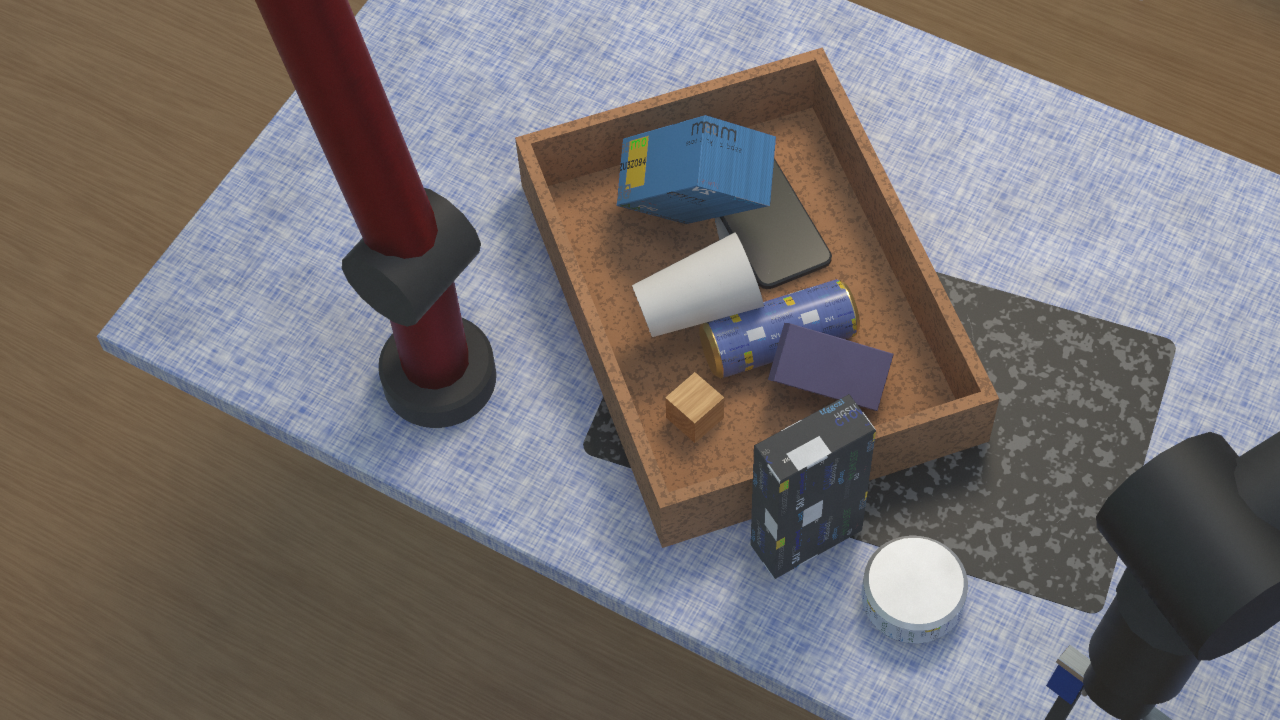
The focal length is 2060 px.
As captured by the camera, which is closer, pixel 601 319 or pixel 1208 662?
pixel 1208 662

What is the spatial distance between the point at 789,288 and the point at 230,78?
4.857 ft

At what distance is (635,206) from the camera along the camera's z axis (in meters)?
1.855

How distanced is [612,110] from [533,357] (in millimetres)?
241

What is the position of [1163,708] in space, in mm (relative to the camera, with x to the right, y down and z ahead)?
(421, 280, 1655)

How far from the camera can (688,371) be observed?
1824 mm

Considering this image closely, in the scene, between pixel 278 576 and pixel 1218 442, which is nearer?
pixel 1218 442

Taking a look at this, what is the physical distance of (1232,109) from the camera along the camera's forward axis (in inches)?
118.19

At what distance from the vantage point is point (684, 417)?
176.6 cm

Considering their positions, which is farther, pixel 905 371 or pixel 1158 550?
pixel 905 371

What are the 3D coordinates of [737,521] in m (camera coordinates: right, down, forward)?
(0.083, 0.137, 1.746)

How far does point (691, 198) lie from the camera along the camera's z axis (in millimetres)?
1806

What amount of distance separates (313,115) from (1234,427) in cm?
83.9

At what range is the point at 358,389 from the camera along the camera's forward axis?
1.830 meters

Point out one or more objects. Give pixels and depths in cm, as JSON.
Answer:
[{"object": "box", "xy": [811, 485], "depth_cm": 160.7}, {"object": "cube", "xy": [694, 407], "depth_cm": 176.4}]

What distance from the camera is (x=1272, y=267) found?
73.44 inches

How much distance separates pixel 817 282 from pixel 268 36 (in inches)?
59.68

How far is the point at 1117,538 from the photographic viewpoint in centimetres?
133.1
